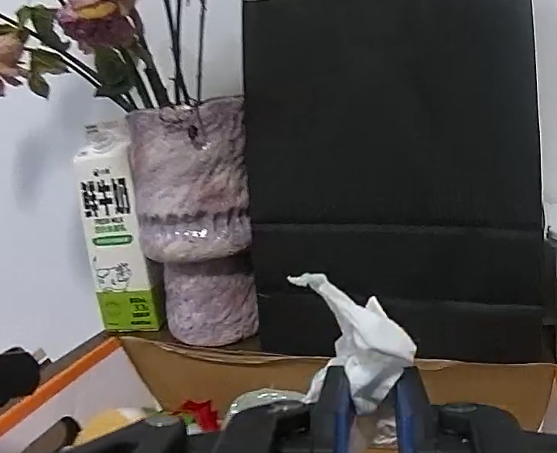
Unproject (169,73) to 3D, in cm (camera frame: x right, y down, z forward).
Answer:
(-10.6, -14.3, 52.6)

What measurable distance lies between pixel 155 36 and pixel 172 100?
73mm

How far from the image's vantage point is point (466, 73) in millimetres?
406

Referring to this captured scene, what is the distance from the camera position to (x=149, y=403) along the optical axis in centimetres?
44.2

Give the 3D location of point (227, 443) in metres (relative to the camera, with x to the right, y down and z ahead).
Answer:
(-0.009, 0.033, 0.084)

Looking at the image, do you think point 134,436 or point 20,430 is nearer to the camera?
point 134,436

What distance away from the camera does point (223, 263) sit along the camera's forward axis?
0.566 meters

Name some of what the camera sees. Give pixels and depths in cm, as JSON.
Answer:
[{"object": "crumpled white tissue", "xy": [367, 344], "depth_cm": 12.9}, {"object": "box", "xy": [8, 440], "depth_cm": 32.3}]

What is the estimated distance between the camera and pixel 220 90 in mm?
627

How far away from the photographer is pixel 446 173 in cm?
43.4

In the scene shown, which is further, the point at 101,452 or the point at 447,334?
the point at 447,334

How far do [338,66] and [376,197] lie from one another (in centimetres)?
11.3

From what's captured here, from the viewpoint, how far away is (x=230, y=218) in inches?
21.59

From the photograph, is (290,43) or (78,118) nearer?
(290,43)

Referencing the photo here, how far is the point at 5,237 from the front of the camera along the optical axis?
871 millimetres

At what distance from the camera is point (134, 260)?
2.048 ft

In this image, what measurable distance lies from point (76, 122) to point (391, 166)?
476mm

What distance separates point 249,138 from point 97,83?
0.567ft
